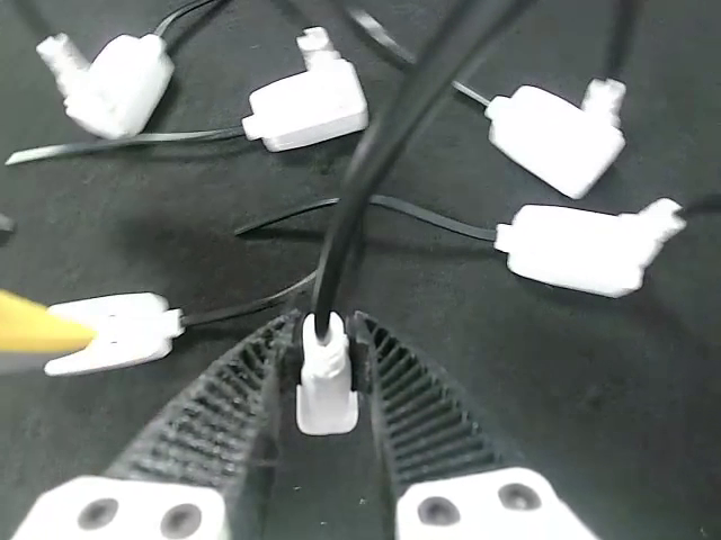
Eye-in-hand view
Input: Is it the small white plug at [327, 389] or the spot at [566, 107] that's farther from the camera?
Output: spot at [566, 107]
Input: How far away does the spot at [197, 147] sit from the point where this was shot (millimeters)? Just the number.
Output: 265
Input: Tell me: the spot at [697, 495] or the spot at [345, 348], which is nearer the camera?
Output: spot at [345, 348]
Input: If you measured straight from the spot at [203, 368] to the small white plug at [327, 389] with a ruler, what would you get (millimeters)? Just the number.
Output: 125
Input: Could you work out the distance between the spot at [345, 348] and the spot at [352, 293] (millimeters)? Just the number.
Output: 112
